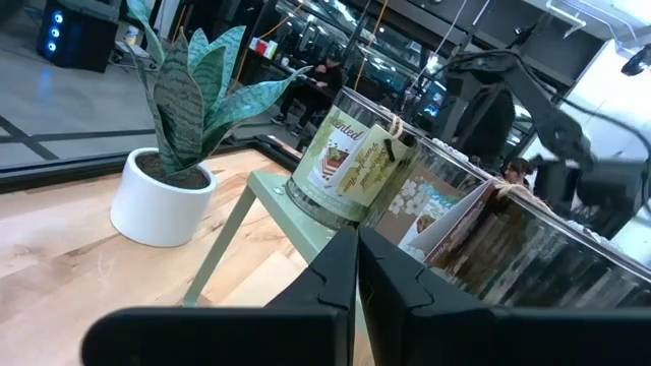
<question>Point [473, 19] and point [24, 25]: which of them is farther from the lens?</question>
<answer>point [473, 19]</answer>
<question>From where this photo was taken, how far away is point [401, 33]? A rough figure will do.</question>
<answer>3.5 metres</answer>
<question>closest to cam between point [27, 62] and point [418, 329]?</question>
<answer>point [418, 329]</answer>
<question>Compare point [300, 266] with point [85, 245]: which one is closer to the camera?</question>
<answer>point [85, 245]</answer>
